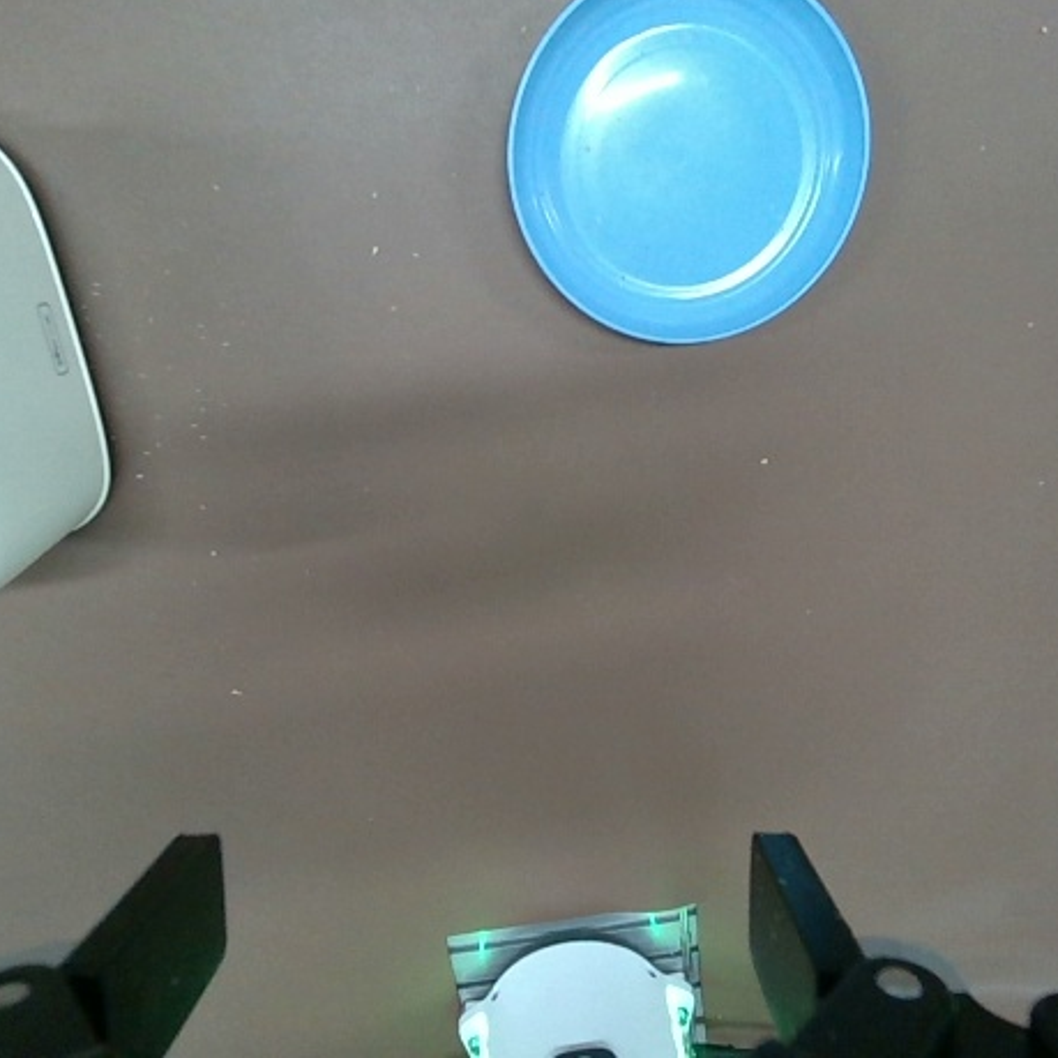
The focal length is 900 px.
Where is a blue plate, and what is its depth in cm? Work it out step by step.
Pixel: (690, 137)
Endpoints: (510, 147), (867, 147)
Size in the image = 867 − 510 = 357 px
Actual size ≈ 19.6 cm
Distance = focal length × actual size ÷ size in the image = 900 × 19.6 ÷ 357 = 49.4 cm
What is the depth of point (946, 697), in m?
0.640
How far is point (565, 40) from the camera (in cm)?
46.0
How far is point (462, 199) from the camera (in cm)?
49.8
